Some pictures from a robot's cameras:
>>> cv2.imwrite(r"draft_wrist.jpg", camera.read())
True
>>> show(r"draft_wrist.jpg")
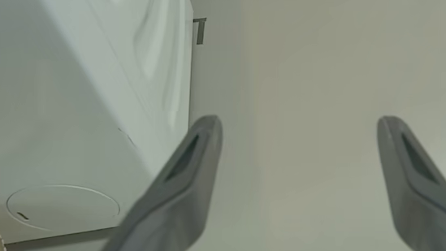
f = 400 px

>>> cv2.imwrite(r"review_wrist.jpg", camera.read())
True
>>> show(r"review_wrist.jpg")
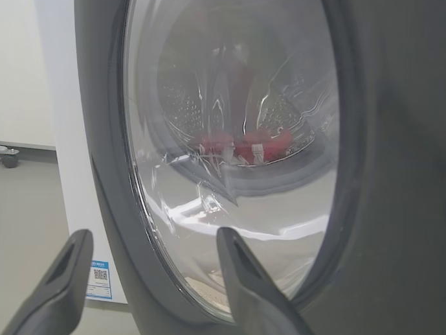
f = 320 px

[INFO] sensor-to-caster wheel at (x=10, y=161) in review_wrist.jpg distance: 1009 mm.
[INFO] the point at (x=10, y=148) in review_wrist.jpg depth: 1017 mm.
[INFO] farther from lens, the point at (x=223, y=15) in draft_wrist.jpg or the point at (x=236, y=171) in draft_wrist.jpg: The point at (x=223, y=15) in draft_wrist.jpg.
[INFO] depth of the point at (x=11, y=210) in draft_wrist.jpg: 440 mm.
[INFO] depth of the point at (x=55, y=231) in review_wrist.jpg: 763 mm.
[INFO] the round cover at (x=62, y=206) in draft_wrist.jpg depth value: 440 mm.
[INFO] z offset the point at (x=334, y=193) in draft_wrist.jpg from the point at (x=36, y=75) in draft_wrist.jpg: 192 mm.
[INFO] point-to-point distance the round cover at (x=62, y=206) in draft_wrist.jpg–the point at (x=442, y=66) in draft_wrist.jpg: 555 mm.
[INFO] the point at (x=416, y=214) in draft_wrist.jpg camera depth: 77 mm.
